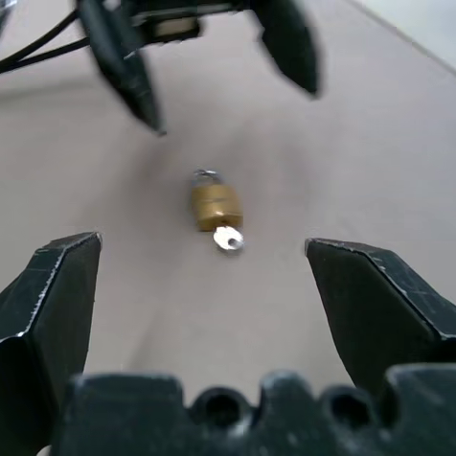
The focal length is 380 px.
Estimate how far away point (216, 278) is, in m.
0.172
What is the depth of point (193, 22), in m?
0.196
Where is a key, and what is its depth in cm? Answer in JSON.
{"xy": [227, 239], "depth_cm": 18.3}
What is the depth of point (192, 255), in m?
0.181
